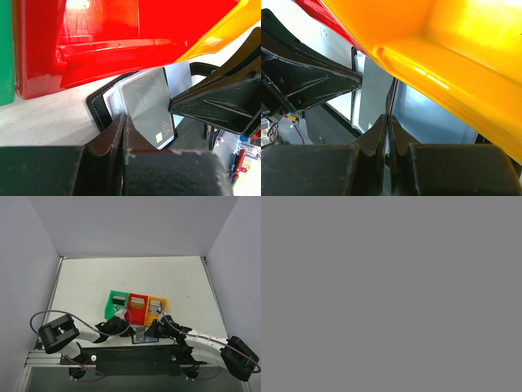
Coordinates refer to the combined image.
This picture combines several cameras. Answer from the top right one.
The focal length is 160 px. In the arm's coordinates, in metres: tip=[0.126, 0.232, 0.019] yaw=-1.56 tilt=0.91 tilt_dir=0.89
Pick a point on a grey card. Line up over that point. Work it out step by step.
Grey card: at (372, 95)
Going straight down, the gripper lands at: (395, 114)
Gap right in the picture ≈ -0.033 m
Gap up in the picture ≈ 0.012 m
Picture right, in the arm's axes = (cos(yaw), sin(yaw)) = (cos(-1.56), sin(-1.56)) = (0.011, -1.000)
Picture up, in the arm's axes = (-sin(yaw), cos(yaw)) = (1.000, 0.011)
Move = gap right * picture right + gap up * picture up = -0.033 * (0.011, -1.000) + 0.012 * (1.000, 0.011) = (0.012, 0.033) m
Target = tip + move = (0.126, 0.232) + (0.012, 0.033) = (0.138, 0.265) m
Length of the move = sqrt(0.012^2 + 0.033^2) = 0.035 m
Already lined up (within 0.02 m)? 0.035 >= 0.02, so no
